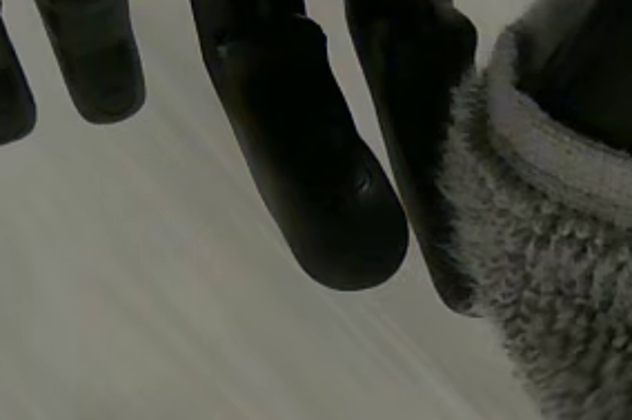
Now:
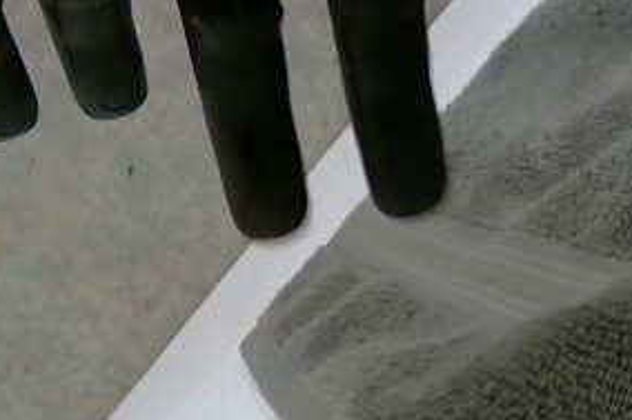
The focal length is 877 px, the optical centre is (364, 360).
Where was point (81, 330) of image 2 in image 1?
out of view
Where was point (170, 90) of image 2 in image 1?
out of view
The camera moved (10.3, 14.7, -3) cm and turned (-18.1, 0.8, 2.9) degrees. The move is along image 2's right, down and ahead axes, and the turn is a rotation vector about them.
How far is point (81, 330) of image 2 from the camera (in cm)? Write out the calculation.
Match in image 1: out of view, so can't triangulate
Depth by eye ≈ 62.5 cm
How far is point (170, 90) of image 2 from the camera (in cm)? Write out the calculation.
Match in image 1: out of view, so can't triangulate
Depth by eye ≈ 61.5 cm
